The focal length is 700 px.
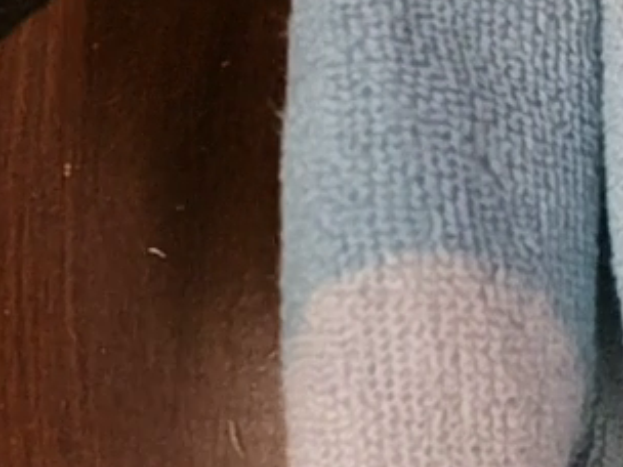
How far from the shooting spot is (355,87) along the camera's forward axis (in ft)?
0.22

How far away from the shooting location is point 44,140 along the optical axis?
0.15 meters

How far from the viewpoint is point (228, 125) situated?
0.415 ft

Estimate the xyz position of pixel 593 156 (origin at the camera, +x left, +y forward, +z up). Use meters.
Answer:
(-0.030, 0.071, 0.009)

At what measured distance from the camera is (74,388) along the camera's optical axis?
137 millimetres

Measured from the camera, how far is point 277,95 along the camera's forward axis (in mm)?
123

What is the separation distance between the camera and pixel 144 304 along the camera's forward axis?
0.13 metres

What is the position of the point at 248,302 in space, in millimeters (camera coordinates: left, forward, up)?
(11, 120, -12)

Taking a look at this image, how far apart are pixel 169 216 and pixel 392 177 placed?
74 millimetres

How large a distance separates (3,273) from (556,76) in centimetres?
13.2

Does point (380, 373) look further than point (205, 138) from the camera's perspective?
No

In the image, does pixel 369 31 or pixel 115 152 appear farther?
pixel 115 152

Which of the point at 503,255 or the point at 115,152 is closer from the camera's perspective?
the point at 503,255

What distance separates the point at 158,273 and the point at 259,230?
0.02 m

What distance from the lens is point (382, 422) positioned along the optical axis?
0.06 m

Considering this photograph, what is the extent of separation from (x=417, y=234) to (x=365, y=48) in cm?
1.9

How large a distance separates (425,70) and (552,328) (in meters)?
0.03

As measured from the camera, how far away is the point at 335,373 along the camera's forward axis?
2.57 inches

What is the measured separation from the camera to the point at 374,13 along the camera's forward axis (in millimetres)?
67

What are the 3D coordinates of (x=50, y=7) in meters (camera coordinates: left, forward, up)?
(0.066, 0.159, 0.056)

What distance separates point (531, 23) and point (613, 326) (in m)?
0.04
